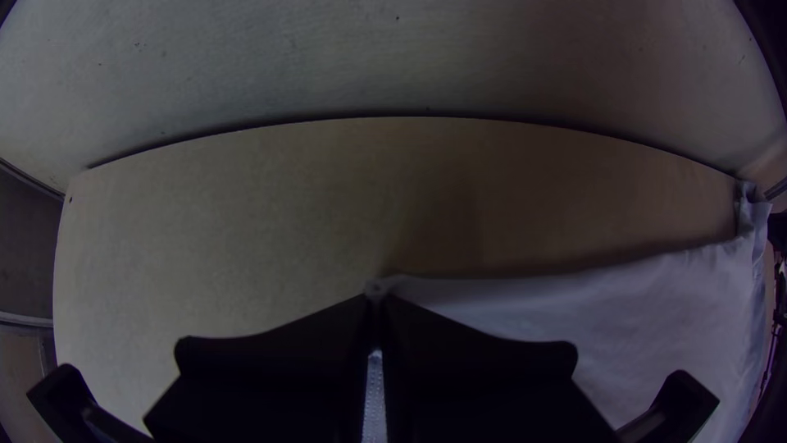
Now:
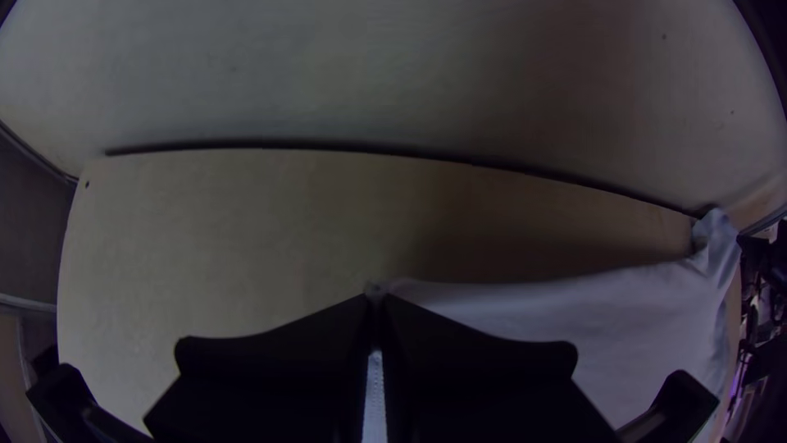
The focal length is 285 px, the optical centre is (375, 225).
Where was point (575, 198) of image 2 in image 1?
[591, 150]
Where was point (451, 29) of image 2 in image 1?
out of view
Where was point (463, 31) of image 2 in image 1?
out of view
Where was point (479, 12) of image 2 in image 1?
out of view
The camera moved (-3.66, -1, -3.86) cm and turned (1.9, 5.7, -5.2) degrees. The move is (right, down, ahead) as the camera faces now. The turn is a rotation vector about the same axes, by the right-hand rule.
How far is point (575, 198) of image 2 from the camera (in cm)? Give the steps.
Same point in image 1: (591, 150)
Lens distortion: too large to triangulate
Depth ≈ 19.5 cm
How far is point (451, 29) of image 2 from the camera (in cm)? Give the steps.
Same point in image 1: out of view, so can't triangulate
Depth ≈ 10.8 cm
